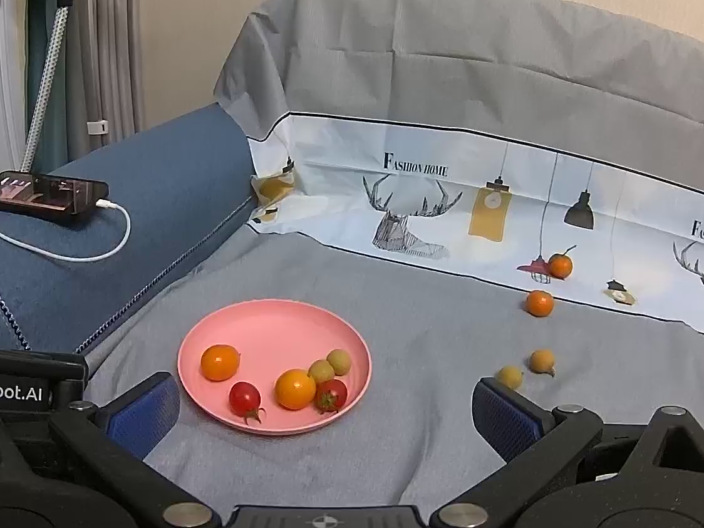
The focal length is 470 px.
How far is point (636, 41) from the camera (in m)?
0.623
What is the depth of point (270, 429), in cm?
39.6
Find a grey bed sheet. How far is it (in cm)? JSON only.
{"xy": [437, 331], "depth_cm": 56.7}
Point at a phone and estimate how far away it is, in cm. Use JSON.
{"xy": [54, 198], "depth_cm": 43.2}
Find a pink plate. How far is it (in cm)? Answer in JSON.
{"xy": [277, 337], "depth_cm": 52.5}
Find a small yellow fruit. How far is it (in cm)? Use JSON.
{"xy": [542, 359], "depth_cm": 49.7}
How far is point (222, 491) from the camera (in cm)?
35.7
